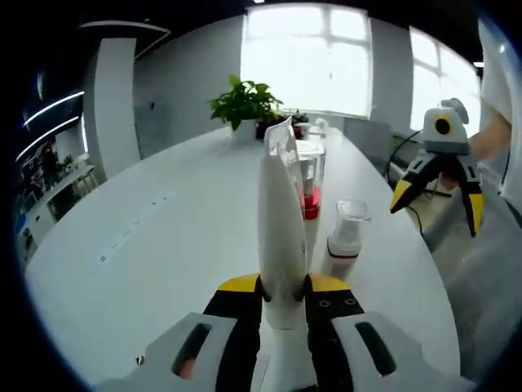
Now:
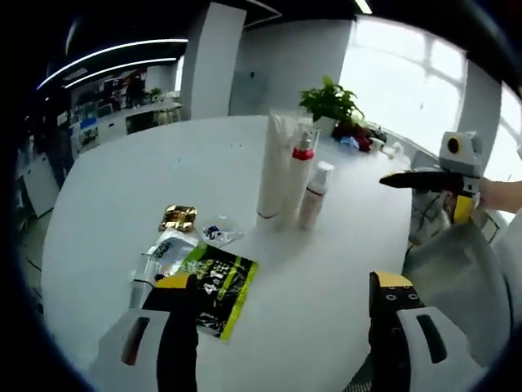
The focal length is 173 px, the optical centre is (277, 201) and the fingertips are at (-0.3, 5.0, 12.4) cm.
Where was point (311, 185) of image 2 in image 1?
[339, 251]
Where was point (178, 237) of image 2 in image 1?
out of view
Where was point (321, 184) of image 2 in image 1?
[350, 241]
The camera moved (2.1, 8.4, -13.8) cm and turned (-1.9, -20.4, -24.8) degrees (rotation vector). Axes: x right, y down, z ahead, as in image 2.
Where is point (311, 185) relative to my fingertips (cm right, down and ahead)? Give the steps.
In image 1: (339, 251)
Lens distortion: small
Without the rotation = (339, 251) rotated by (1.9, 20.4, 24.8) degrees = (385, 294)
Parallax in y = 294 - 185 = 109 px
Pixels from centre = 294 - 201 = 93 px
Depth = (focal length * move down - pixels from centre * move ahead) / parallax = (173 * 8.4 - 93 * (-13.8)) / 109 = (1453.2 - (-1283.4)) / 109 = 2736.6 / 109 = 25.1 cm
Right of the camera = (x - centre x) * depth / focal length = (311 - 277) * 25.1 / 173 = 4.9 cm
Down from the camera = (y - centre y) * depth / focal length = (185 - 201) * 25.1 / 173 = -2.3 cm
From the fingertips = (right, down, depth) - fingertips = (4.9, -2.3, 25.1) - (-0.3, 5.0, 12.4) = (5.2, -7.3, 12.7) cm
Would closing now pinch that exact spot? no
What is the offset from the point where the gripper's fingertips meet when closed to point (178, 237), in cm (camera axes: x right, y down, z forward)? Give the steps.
In image 1: out of view, so can't triangulate
Depth ≈ 23.2 cm
Right of the camera ≈ -15.4 cm
Down from the camera ≈ 5.6 cm
From the fingertips = (right, down, depth) - fingertips = (-15.4, 5.6, 23.2) - (-0.3, 5.0, 12.4) = (-15.1, 0.6, 10.8) cm
Would closing now pinch that exact spot? no
